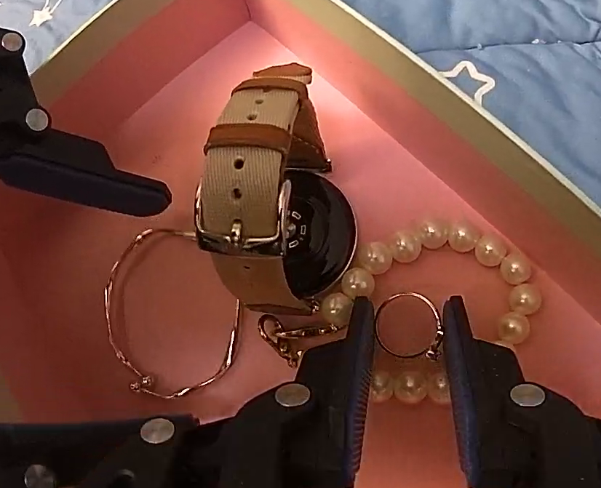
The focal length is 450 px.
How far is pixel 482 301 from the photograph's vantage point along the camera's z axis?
12.4 cm

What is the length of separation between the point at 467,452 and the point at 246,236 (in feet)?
0.191

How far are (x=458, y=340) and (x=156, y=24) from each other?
5.39 inches

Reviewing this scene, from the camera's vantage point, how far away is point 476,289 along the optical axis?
0.126 meters

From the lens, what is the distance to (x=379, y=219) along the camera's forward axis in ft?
0.445

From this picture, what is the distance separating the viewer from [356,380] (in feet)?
0.290

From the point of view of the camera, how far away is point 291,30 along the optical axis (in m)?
0.142

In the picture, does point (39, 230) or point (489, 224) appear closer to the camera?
point (489, 224)

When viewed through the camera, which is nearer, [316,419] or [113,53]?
[316,419]

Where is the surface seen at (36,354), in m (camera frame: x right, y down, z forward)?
(-0.103, 0.044, 0.146)

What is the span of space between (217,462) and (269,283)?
0.147 feet

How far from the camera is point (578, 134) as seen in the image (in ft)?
0.413

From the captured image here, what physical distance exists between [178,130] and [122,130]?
0.026 m

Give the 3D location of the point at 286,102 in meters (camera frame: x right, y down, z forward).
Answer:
(-0.004, -0.030, 0.094)

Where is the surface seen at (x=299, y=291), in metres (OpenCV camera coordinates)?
(-0.001, 0.013, 0.127)

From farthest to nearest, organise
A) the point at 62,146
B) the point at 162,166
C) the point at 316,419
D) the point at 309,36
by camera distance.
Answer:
the point at 162,166
the point at 309,36
the point at 62,146
the point at 316,419

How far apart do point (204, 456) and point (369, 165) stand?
0.101 m

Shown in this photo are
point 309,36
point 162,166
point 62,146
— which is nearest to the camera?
point 62,146

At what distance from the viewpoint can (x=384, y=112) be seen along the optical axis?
0.430ft

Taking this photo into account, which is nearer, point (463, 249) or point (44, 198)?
point (463, 249)

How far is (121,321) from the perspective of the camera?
0.476 feet

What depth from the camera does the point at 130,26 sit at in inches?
5.16

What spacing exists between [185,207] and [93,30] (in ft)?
0.221
